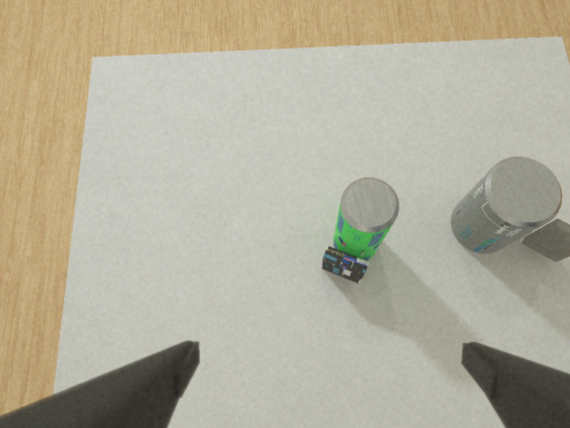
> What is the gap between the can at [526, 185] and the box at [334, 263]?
12 centimeters
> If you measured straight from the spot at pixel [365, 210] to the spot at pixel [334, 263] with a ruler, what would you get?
9 centimeters
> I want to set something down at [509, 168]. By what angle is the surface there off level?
0°
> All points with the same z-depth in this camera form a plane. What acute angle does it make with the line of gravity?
70°
